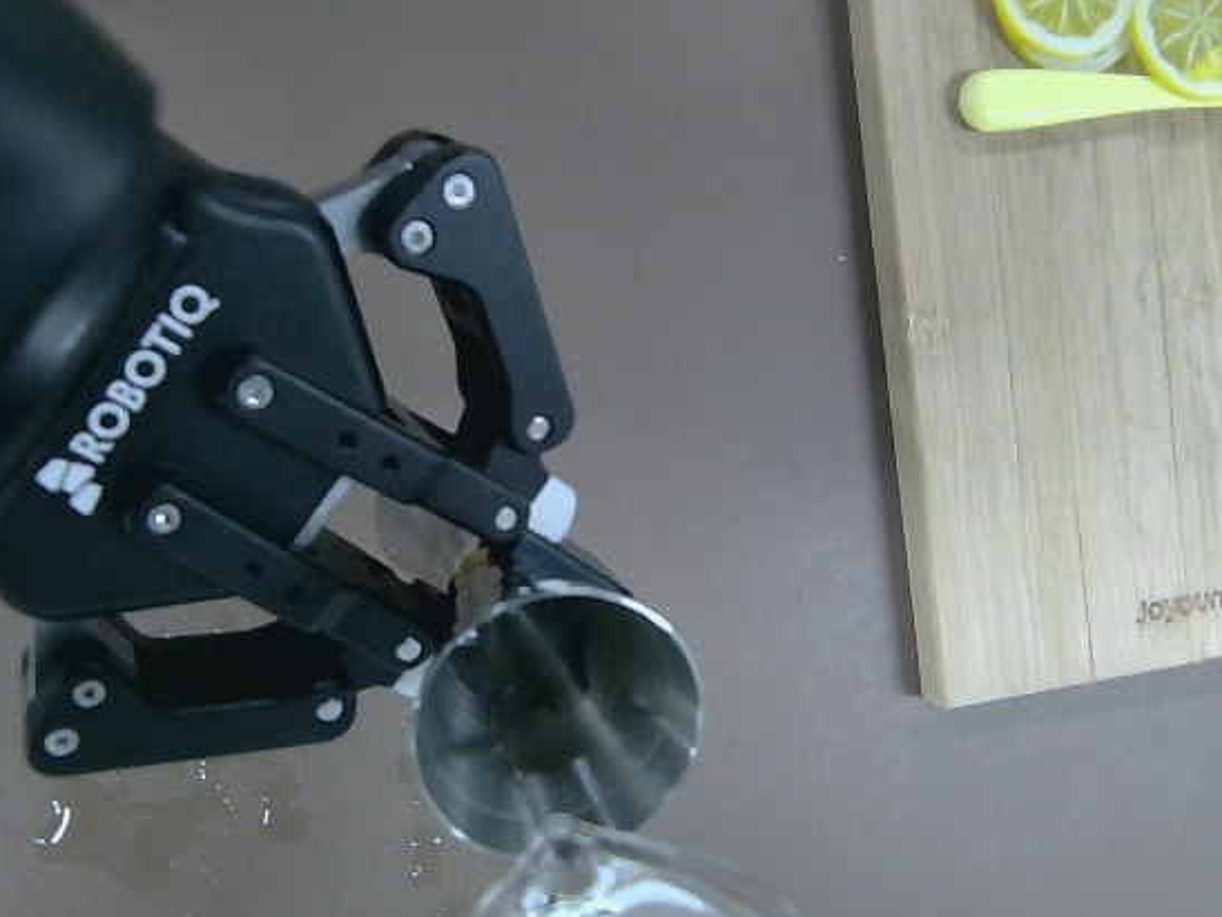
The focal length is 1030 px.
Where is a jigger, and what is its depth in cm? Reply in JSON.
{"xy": [558, 717], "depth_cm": 19.3}
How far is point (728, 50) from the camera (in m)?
0.386
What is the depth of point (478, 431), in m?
0.205
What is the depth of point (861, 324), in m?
0.399
